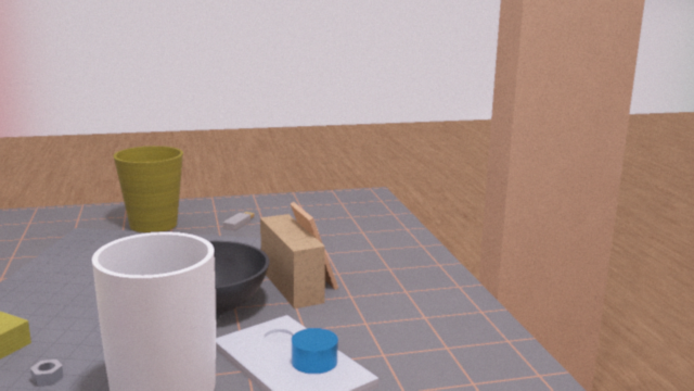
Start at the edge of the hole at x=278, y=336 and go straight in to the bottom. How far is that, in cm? ~0.3cm
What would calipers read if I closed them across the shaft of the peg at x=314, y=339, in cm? ~3.6cm
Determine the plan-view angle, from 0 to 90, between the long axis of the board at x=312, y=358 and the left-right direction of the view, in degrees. ~52 degrees
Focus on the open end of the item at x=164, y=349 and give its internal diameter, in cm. ~7.4cm
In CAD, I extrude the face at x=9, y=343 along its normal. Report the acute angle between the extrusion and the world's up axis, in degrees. ~90 degrees
